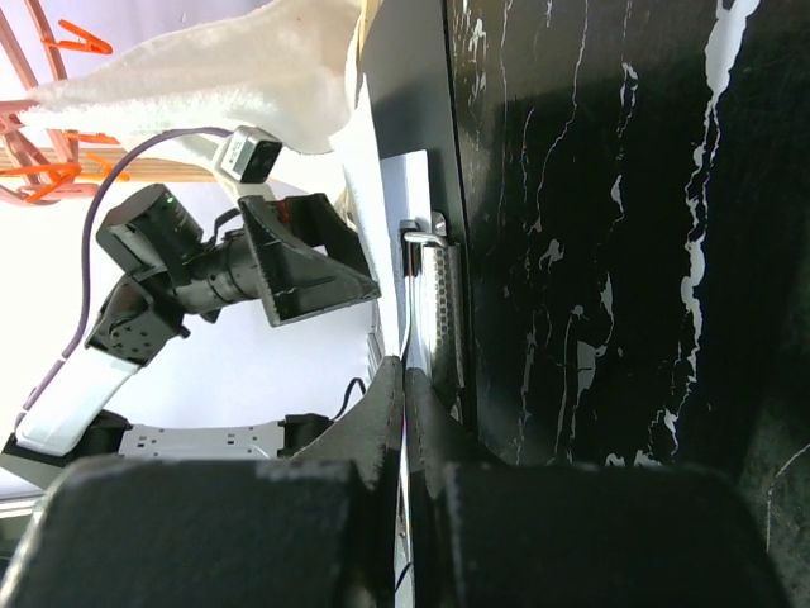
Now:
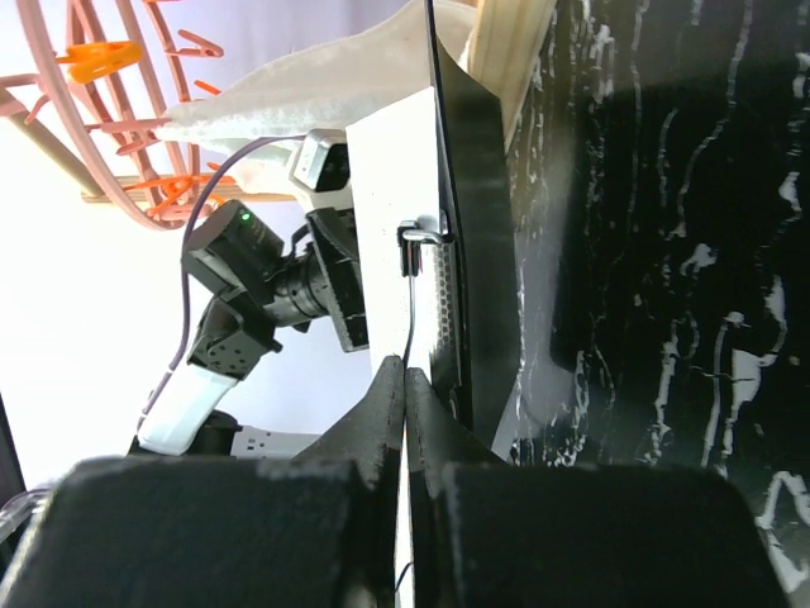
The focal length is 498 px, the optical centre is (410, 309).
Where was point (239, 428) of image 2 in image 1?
[129, 427]
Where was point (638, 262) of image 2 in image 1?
[506, 255]
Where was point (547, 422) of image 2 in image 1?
hidden
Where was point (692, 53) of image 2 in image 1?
[546, 54]
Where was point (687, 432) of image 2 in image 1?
[544, 418]
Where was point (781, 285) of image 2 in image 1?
[610, 281]
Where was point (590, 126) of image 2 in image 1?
[468, 117]
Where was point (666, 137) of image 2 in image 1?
[527, 134]
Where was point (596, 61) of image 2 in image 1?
[473, 54]
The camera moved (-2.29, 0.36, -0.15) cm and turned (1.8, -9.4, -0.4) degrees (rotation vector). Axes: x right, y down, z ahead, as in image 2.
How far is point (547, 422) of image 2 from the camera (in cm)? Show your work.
Same point in image 1: hidden, so can't triangulate
Estimated depth ≈ 40.8 cm
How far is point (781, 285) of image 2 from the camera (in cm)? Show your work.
Same point in image 1: (610, 281)
Lens distortion: small
With the camera's turn undone = (610, 281) rotated by (-1.8, 9.4, 0.4) degrees = (712, 297)
Disparity in x = 712 - 781 = -69 px
Pixels from centre = 712 - 410 = 302 px
Depth = (focal length × move right - pixels from centre × move ahead) / disparity = (498 × (-2.29) - 302 × (-0.15)) / (-69) = (-1140.42 - (-45.3)) / (-69) = -1095.12 / (-69) = 15.9 cm
